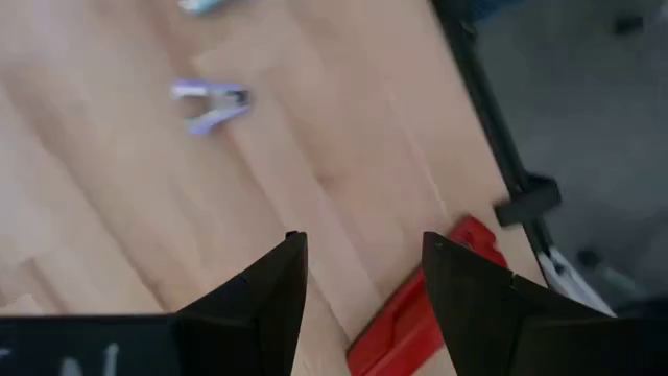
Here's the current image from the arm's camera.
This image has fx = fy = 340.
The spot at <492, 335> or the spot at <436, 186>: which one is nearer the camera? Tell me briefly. Looks like the spot at <492, 335>.
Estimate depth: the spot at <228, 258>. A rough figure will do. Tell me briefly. About 30 centimeters.
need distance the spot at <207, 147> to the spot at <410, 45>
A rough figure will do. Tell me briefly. Approximately 19 centimeters.
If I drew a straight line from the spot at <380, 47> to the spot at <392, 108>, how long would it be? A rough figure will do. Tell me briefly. Somewhere around 5 centimeters.
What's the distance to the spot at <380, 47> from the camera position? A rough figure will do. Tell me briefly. 28 centimeters.
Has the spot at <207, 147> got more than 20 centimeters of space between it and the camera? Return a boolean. True
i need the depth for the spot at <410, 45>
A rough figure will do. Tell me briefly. Its depth is about 28 centimeters.
